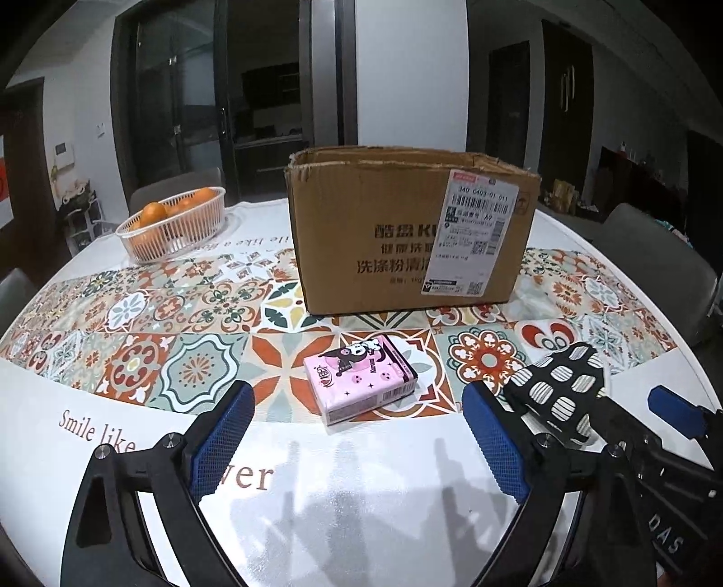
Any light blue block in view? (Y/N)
N
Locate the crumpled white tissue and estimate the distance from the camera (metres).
not visible
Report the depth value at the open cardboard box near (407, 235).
0.229 m
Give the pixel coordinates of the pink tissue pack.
(362, 384)
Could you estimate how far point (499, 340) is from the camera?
0.247 m
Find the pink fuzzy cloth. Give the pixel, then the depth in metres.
no pink fuzzy cloth visible
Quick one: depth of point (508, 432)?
0.072 m
